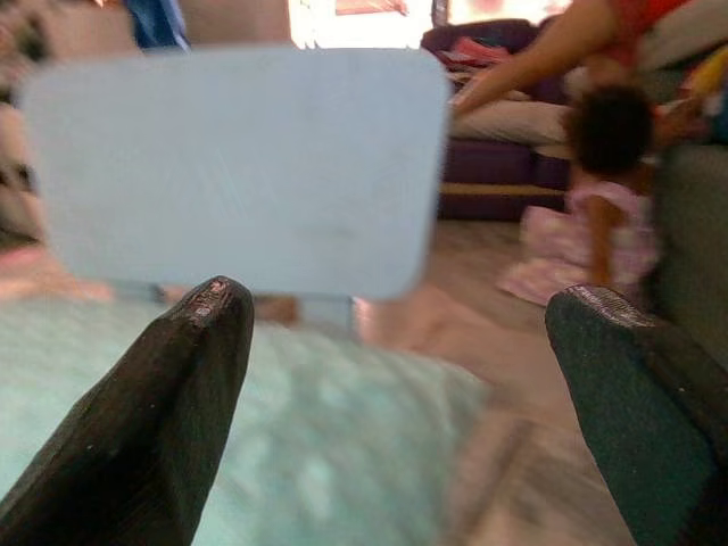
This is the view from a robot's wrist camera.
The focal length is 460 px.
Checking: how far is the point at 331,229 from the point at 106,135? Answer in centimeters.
21.2
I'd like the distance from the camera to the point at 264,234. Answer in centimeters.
38.1
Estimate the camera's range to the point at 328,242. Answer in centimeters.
36.9
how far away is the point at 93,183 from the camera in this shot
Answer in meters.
0.409
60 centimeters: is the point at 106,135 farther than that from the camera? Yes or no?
no
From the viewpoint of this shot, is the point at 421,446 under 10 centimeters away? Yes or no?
no
